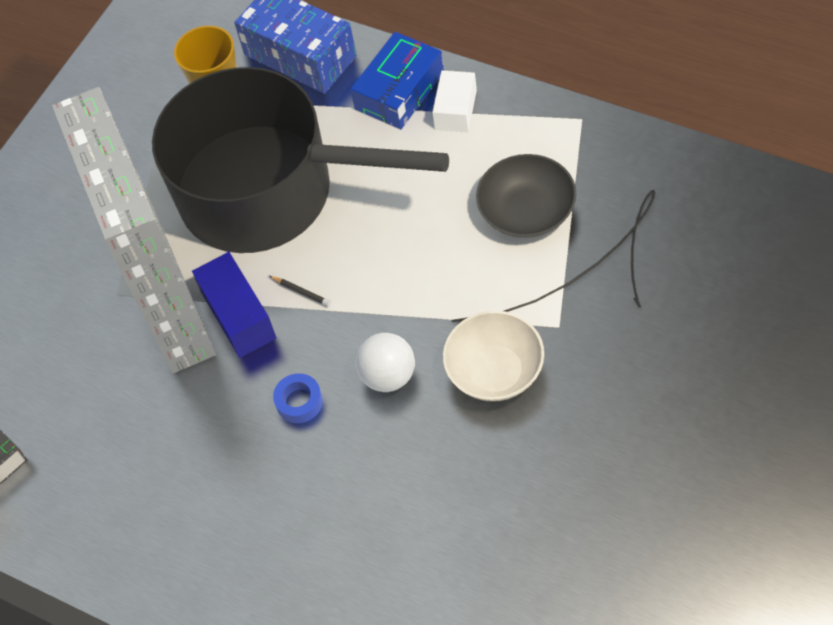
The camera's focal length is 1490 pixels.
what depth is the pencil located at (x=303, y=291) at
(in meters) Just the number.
1.78

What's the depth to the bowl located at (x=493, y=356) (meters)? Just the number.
1.71

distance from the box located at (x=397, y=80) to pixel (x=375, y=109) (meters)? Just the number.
0.05

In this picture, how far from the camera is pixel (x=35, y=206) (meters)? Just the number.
1.90

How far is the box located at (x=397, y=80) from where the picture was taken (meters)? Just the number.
1.88

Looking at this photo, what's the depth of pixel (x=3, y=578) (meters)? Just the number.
1.25

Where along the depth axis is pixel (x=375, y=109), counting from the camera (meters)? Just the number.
1.89

